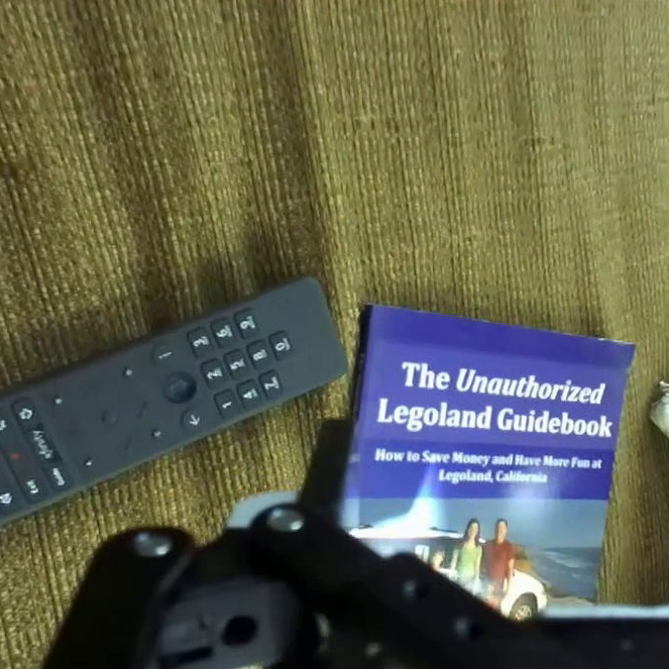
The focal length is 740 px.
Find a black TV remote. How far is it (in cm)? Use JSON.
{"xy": [95, 424], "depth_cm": 27.3}
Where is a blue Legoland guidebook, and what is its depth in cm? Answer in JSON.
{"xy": [484, 460], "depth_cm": 36.5}
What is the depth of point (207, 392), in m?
0.289
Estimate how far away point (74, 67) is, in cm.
26.9
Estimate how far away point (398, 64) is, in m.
0.327
